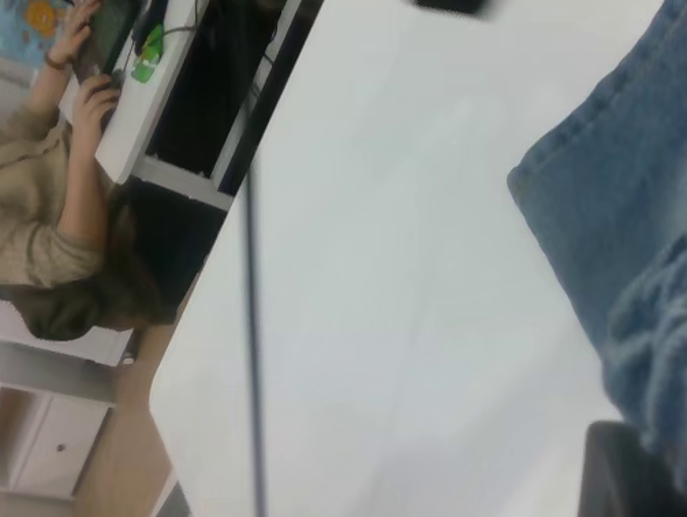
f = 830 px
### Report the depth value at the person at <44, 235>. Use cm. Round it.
approximately 175 centimeters

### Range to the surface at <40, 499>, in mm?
approximately 3016 millimeters

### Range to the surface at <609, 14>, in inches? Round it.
approximately 18 inches

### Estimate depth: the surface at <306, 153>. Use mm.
approximately 694 millimeters

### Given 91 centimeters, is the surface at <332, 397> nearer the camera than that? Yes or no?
yes

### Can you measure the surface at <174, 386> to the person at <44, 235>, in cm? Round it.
approximately 109 centimeters

